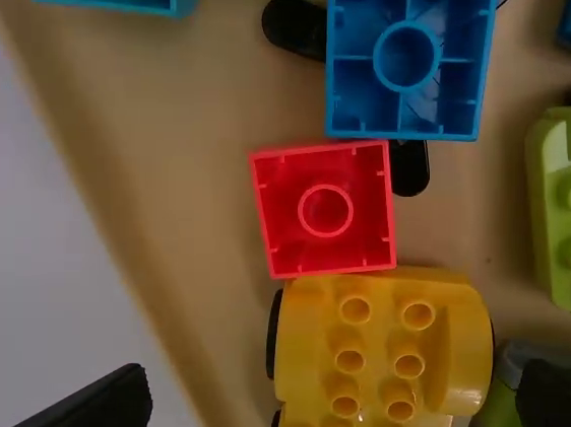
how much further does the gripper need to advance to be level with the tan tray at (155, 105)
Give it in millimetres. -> 48 mm in the pointing direction.
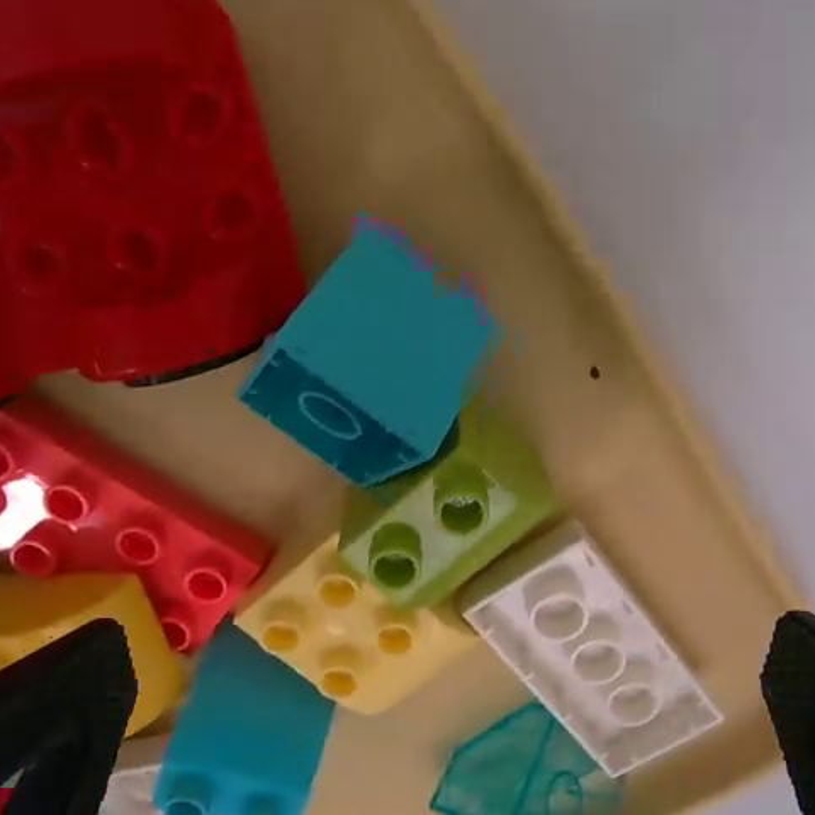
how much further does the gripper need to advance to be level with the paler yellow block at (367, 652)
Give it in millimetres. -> 33 mm in the pointing direction.
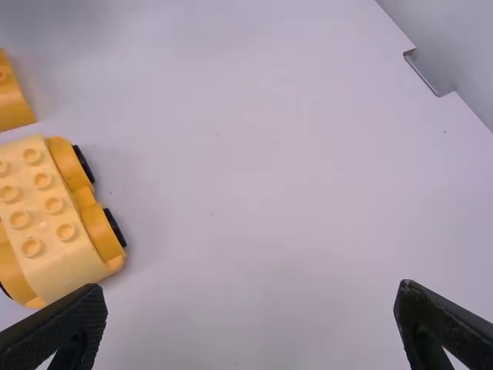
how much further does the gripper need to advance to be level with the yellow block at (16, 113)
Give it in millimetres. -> 132 mm in the pointing direction.
